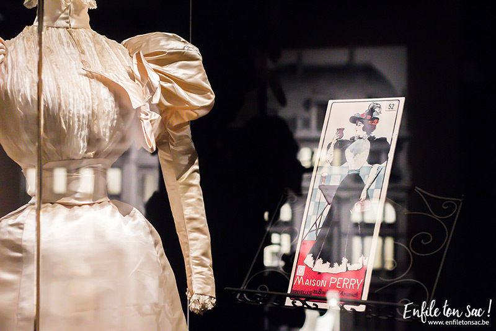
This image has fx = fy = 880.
What's the depth of the puffed sleeve at (182, 152) in this frame? Use metres.

1.93 metres.

Kindly provide the distance between the point at (109, 74) and the vintage illustration card at (346, 198). Use metres.

0.62 metres.

I'm checking: the vintage illustration card at (346, 198) further than 1 metre from the camera? Reply YES or NO.

YES.

For this image, determine the depth of the point at (134, 46). Use metres.

1.89 metres.

What's the camera depth reading for the black metal display stand at (413, 249)? Use metres.

1.98 metres.

How much distance separates the camera from the fabric bow at (138, 96)? Use metres.

1.80 metres.

The fabric bow at (138, 96) from the point at (169, 174), distance? Use metres.

0.21 metres.

